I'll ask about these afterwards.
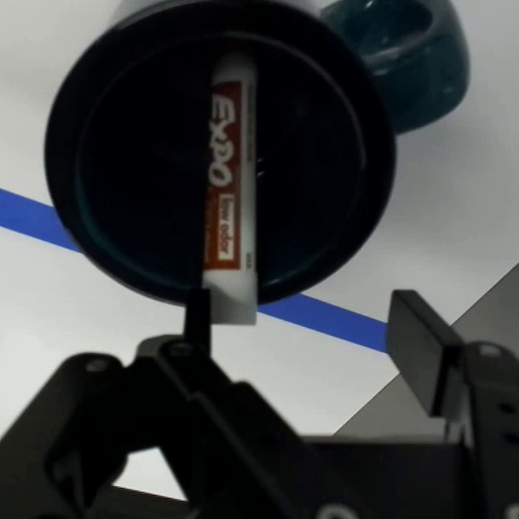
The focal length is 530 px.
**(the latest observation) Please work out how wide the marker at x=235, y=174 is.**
0.6 inches.

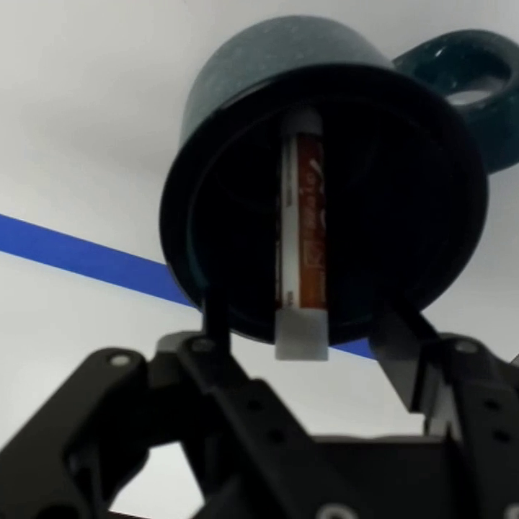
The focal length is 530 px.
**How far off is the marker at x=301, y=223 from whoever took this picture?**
7.4 inches.

